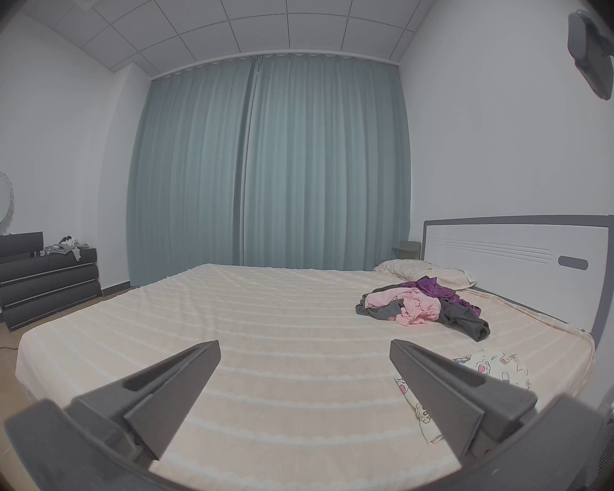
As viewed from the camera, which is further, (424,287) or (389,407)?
(424,287)

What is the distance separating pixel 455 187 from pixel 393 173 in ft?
2.524

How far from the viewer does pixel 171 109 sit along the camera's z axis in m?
1.663

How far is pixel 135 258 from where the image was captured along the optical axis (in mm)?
1770

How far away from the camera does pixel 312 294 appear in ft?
2.990

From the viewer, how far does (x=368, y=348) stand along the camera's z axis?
0.467 meters

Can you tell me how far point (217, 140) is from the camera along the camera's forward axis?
5.600 ft

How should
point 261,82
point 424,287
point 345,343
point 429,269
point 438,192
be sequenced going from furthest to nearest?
point 261,82
point 438,192
point 429,269
point 424,287
point 345,343

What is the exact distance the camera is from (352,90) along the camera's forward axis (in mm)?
1719

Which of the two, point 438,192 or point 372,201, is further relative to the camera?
point 372,201

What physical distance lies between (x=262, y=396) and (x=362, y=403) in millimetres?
195

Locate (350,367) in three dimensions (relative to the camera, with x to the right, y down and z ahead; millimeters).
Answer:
(105, 291, 390)

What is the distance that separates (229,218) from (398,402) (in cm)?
185.9

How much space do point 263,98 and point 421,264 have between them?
225.1cm

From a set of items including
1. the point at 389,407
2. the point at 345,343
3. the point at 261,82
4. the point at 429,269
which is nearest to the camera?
the point at 389,407

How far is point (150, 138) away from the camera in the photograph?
1682 millimetres

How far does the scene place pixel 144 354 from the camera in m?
0.330

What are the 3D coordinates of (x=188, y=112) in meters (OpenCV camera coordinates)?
(-1.366, -1.575, 1.672)

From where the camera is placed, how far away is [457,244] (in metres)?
1.109

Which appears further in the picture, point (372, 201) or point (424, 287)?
point (372, 201)

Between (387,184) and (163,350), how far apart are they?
2.115 m

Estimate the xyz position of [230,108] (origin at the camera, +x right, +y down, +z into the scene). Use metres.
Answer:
(-0.831, -1.511, 1.687)

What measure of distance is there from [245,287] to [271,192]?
1.104 m
